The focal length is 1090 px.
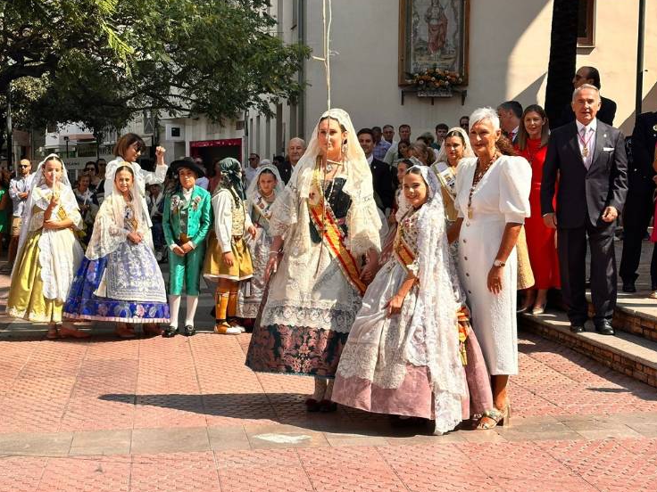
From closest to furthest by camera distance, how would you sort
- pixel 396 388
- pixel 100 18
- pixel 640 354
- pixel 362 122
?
pixel 396 388 → pixel 640 354 → pixel 100 18 → pixel 362 122

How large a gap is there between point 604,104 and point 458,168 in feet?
11.0

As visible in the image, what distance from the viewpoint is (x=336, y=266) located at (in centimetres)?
711

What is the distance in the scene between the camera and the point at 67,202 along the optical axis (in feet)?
36.2

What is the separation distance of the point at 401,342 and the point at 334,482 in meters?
1.20

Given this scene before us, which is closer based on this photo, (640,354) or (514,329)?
(514,329)

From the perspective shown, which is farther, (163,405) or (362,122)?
(362,122)

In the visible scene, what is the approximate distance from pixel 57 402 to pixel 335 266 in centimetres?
223

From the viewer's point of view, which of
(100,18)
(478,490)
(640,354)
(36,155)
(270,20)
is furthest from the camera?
(36,155)

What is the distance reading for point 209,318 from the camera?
12.4 metres

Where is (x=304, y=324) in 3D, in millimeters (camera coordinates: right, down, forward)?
(-153, 511, 7031)

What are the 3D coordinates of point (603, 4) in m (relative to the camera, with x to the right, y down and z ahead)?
(5.37, -4.72, 21.22)

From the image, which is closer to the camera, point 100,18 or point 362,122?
point 100,18

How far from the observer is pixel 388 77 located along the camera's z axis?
2451 cm

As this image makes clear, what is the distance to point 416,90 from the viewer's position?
80.8 ft

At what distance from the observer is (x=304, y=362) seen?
7007 millimetres

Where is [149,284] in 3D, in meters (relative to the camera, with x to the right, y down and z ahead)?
(-1.76, 0.38, 10.71)

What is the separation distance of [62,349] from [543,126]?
16.3 feet

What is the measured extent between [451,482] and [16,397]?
3639 mm

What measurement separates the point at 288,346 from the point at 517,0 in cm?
995

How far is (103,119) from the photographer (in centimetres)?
2518

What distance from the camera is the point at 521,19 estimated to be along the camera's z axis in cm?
1784

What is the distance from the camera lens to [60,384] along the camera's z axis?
833cm
